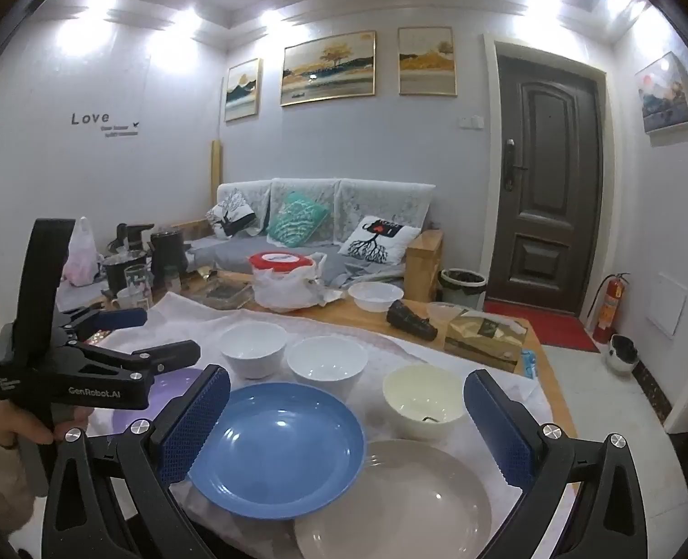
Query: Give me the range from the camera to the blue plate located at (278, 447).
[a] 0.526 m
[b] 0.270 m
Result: [b]
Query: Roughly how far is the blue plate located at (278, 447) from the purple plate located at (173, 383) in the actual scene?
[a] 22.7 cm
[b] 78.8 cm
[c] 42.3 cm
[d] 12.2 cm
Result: [a]
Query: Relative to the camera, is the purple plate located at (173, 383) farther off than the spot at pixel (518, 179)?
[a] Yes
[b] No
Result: [b]
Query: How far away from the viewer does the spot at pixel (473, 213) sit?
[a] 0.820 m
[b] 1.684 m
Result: [b]
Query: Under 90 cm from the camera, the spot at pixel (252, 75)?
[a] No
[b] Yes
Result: [a]
